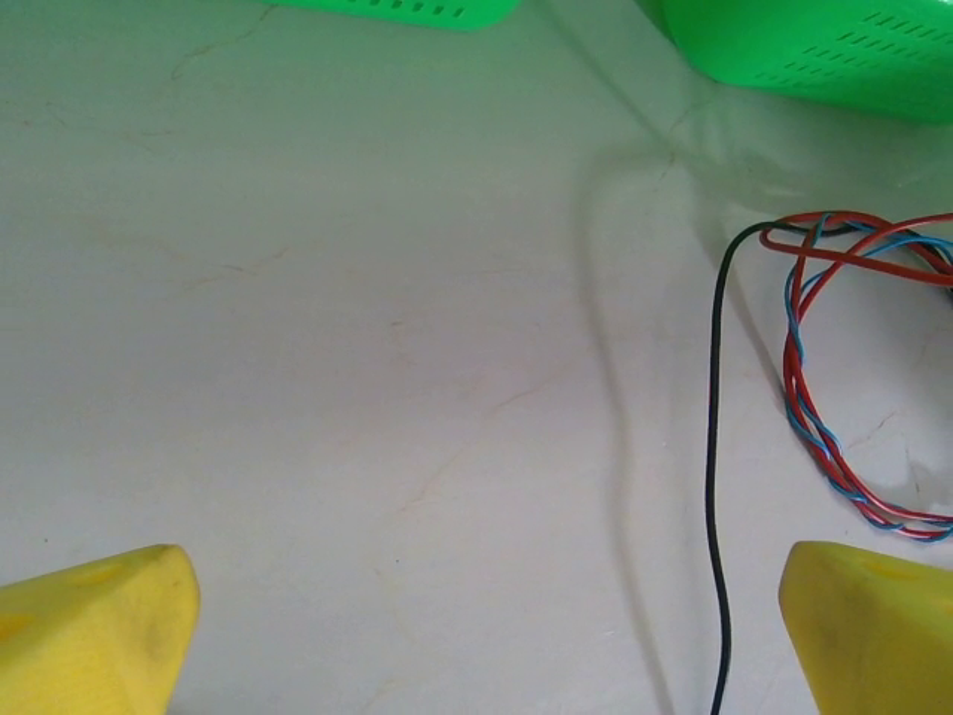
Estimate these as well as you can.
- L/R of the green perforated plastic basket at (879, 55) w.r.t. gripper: Right
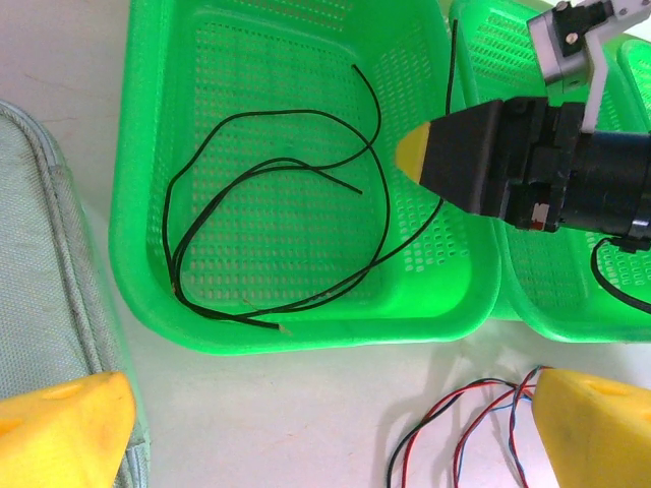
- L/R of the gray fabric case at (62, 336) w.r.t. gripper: Left
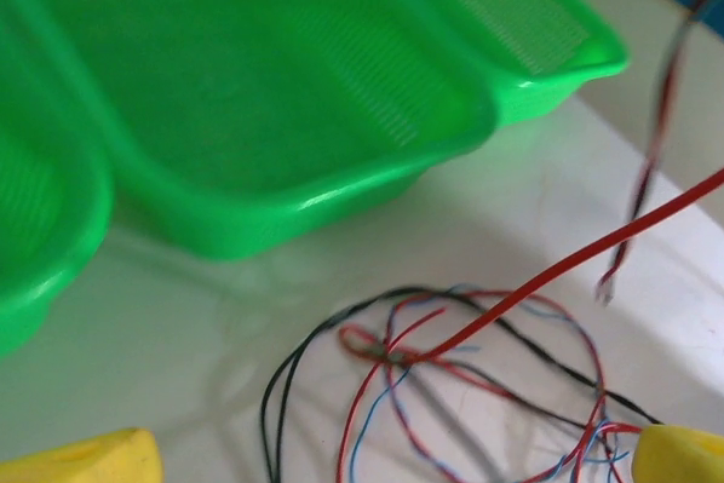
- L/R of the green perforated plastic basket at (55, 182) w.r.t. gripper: Left
